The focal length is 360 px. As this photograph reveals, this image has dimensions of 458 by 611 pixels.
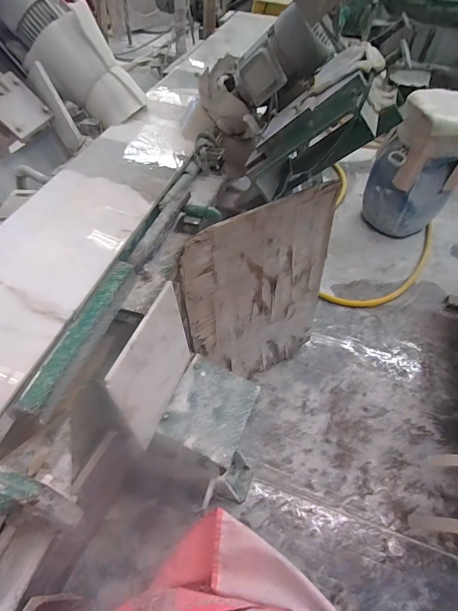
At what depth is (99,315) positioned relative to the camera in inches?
28.43

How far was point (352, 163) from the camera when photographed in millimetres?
2544

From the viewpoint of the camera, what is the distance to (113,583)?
1.065 meters

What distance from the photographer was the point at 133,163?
108.1cm

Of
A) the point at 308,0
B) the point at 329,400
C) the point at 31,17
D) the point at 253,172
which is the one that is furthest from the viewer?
the point at 329,400

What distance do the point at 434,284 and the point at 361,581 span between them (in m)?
1.377

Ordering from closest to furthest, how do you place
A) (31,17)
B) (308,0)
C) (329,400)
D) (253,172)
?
1. (308,0)
2. (253,172)
3. (31,17)
4. (329,400)

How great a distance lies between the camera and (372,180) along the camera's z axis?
196.8 centimetres

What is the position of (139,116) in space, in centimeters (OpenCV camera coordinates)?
(-30.3, -63.8, 124.2)

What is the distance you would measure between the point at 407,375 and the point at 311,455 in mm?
571

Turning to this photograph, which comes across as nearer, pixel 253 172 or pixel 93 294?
pixel 93 294

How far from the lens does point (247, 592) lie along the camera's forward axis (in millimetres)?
477

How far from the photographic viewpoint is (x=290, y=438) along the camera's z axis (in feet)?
4.397

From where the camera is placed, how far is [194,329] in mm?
1112

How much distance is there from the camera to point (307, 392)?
4.721 feet

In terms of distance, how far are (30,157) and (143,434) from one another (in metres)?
0.987

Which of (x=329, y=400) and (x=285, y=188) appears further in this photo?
(x=329, y=400)

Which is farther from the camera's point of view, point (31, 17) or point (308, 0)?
point (31, 17)

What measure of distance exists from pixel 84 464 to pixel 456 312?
1.689m

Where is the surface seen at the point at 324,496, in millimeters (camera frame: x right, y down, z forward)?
(332, 663, 1243)

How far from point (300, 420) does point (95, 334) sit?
0.923 metres

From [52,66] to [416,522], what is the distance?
1.854m

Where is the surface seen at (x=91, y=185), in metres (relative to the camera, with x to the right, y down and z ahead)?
(-0.375, -0.326, 0.990)
